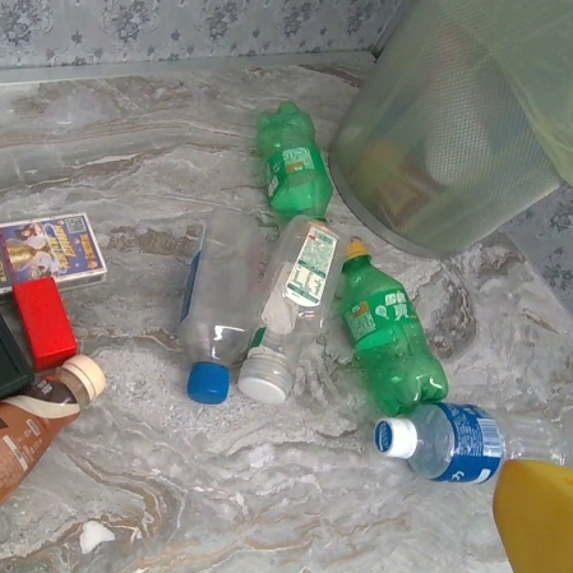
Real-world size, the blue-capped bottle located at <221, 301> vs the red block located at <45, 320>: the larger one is the blue-capped bottle.
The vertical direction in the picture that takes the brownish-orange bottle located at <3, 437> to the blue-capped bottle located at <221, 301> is up.
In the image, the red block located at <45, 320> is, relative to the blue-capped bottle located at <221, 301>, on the left.
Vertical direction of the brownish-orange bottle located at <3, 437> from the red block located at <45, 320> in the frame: down
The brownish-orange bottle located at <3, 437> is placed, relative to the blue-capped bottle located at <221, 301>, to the left in this shot.
